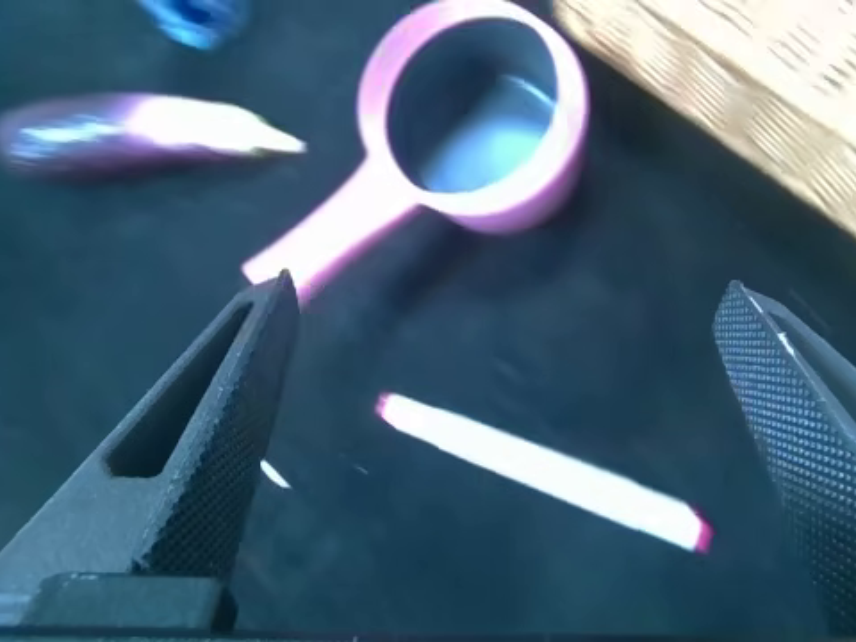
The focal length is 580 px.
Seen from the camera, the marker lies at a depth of 271 mm.
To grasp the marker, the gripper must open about 20 mm.
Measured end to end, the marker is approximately 165 mm.
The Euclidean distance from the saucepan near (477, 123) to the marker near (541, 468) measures 171 mm.
